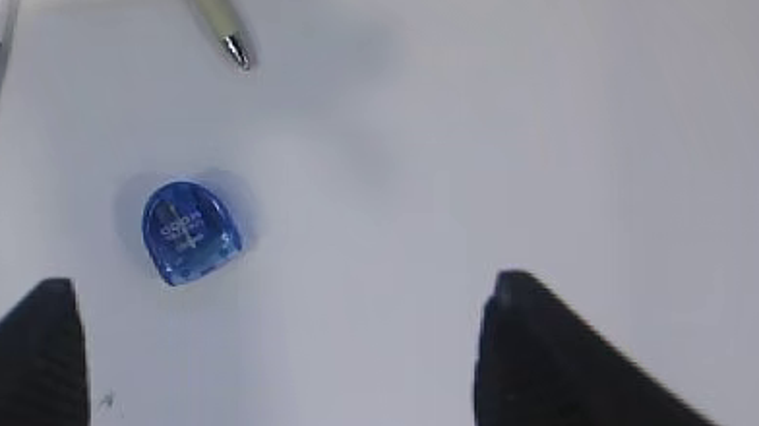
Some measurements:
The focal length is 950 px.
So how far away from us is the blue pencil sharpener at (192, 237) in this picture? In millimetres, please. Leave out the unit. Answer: 393
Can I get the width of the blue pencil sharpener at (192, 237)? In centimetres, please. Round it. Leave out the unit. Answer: 4
